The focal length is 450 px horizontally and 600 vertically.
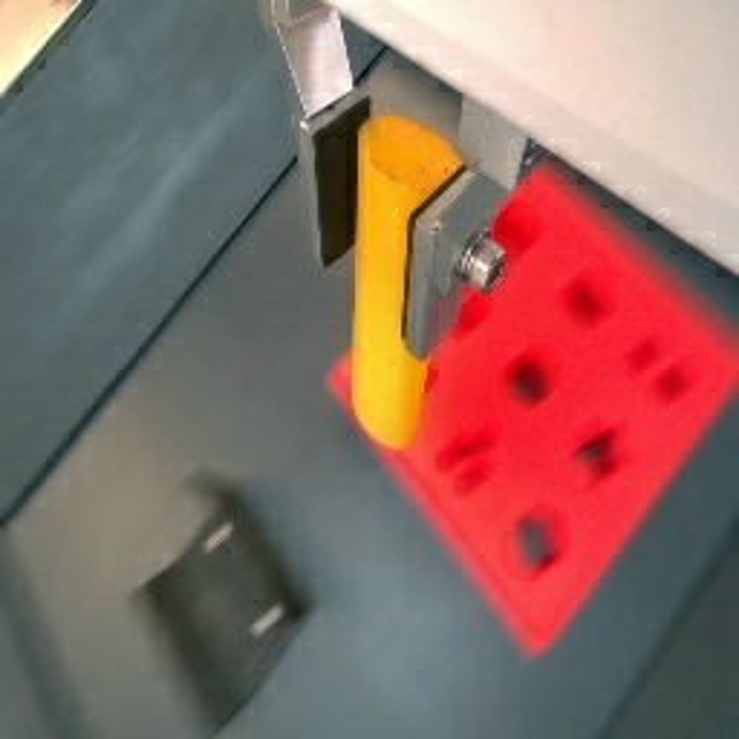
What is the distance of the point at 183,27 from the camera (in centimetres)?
45.8

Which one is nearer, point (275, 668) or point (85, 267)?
point (275, 668)

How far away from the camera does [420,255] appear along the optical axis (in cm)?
10.9

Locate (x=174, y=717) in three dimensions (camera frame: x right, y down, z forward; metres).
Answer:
(-0.170, 0.239, 0.408)

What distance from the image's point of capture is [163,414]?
0.48 metres

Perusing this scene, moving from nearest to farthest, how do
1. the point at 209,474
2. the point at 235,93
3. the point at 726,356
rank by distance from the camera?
the point at 726,356
the point at 209,474
the point at 235,93

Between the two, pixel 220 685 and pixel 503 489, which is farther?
pixel 220 685

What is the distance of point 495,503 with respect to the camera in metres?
0.35

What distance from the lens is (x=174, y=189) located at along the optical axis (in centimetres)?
48.0

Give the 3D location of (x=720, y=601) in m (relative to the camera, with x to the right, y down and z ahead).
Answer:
(0.266, 0.130, 0.332)

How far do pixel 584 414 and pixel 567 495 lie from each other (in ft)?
0.16

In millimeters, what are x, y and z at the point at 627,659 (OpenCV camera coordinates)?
(208, 170, 348)

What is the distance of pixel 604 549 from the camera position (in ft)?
1.06

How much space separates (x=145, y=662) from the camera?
0.42 meters

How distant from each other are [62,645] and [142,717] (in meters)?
0.11

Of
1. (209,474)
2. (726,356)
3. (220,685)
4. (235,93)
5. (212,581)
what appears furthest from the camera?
(235,93)

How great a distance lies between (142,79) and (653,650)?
60.1 cm

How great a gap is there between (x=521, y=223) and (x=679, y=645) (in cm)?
27.8

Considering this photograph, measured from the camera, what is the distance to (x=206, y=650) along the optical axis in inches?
15.68

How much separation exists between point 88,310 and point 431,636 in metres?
0.42

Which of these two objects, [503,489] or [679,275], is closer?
[503,489]

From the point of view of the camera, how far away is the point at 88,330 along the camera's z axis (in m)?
0.48

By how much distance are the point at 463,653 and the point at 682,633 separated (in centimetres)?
16.4
